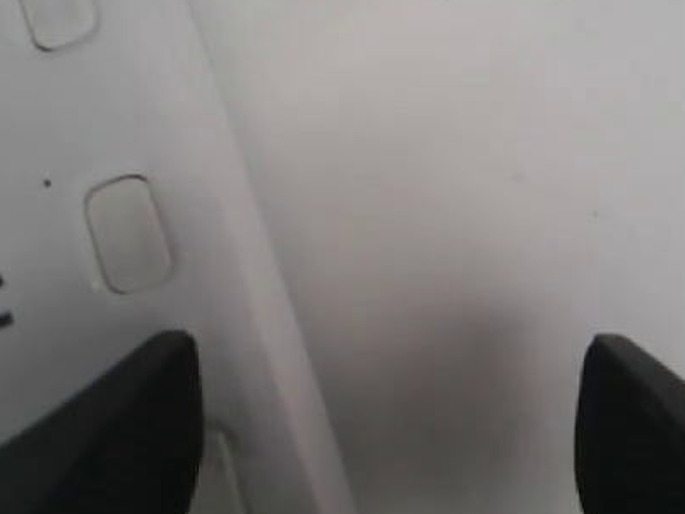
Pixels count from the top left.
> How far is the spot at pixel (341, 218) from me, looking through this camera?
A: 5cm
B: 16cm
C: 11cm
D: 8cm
B: 16cm
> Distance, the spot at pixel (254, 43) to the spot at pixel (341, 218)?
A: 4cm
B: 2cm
A: 4cm
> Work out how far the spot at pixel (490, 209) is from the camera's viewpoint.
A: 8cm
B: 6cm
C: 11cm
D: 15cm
D: 15cm
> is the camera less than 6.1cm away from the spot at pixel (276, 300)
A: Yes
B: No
B: No
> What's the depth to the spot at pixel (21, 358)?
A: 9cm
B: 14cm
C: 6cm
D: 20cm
B: 14cm
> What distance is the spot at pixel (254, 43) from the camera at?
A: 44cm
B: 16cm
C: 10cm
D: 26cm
B: 16cm
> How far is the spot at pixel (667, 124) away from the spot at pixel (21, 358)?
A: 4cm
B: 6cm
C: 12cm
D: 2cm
C: 12cm
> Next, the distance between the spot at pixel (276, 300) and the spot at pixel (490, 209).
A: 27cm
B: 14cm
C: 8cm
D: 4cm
D: 4cm
